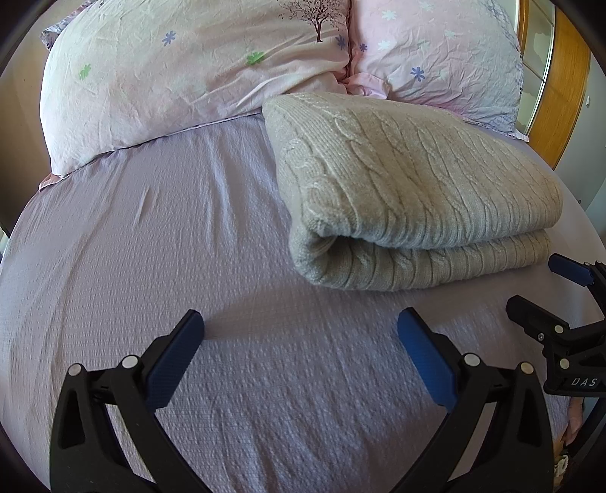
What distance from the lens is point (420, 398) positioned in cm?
8.4

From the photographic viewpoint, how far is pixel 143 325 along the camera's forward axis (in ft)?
0.329

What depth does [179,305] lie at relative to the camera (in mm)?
109

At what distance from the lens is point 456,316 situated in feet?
0.359

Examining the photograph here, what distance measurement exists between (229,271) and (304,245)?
0.195 ft

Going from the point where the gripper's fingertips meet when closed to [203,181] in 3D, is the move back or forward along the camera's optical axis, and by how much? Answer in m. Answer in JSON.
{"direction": "forward", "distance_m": 0.040}

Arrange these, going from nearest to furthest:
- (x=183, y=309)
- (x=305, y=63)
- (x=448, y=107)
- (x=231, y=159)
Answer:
(x=183, y=309)
(x=231, y=159)
(x=305, y=63)
(x=448, y=107)

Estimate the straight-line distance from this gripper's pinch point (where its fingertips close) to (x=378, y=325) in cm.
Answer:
4.4

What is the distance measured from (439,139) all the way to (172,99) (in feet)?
0.896

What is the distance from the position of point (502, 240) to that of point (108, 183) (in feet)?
1.175

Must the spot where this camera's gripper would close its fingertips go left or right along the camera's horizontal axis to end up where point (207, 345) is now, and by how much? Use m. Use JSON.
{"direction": "left", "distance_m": 0.046}

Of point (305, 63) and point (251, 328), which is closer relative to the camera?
point (251, 328)

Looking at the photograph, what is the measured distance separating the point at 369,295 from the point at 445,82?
360 mm

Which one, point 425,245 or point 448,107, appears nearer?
point 425,245

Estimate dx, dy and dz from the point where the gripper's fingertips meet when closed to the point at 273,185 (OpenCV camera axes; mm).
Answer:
(-21, -80, 33)

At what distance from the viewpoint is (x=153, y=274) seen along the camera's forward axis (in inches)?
4.70

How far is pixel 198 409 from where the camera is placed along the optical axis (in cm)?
7.9

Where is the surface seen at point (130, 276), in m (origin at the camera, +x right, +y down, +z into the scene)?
(-0.110, 0.017, 0.118)

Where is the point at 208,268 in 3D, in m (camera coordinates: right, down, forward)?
(-0.053, 0.011, 0.123)

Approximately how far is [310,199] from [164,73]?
0.855 feet

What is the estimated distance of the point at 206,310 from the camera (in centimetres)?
10.8

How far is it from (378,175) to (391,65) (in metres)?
0.288

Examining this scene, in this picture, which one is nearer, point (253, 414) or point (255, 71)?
point (253, 414)

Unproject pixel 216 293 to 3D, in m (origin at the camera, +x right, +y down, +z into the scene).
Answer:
(-0.045, 0.023, 0.114)

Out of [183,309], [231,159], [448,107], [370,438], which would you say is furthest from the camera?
[448,107]

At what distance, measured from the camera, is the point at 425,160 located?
106mm

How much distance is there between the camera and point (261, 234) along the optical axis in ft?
0.450
